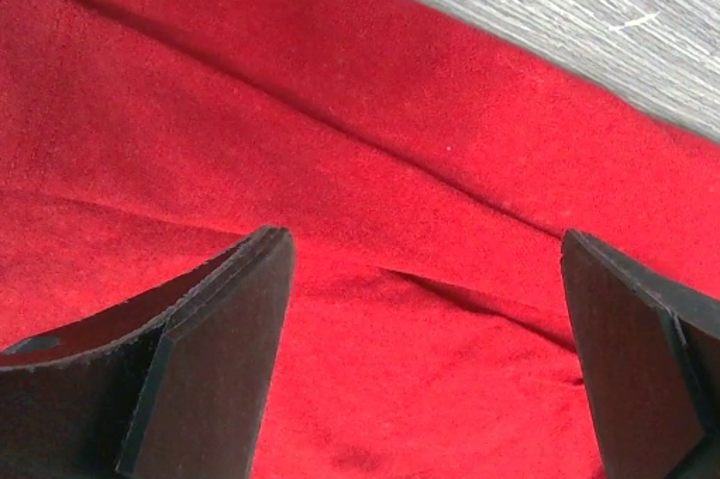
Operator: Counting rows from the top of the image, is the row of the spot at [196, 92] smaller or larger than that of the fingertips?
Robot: Smaller.
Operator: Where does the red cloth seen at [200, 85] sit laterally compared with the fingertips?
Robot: Left: 7.0 cm.
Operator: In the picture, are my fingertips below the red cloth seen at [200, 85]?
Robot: Yes.
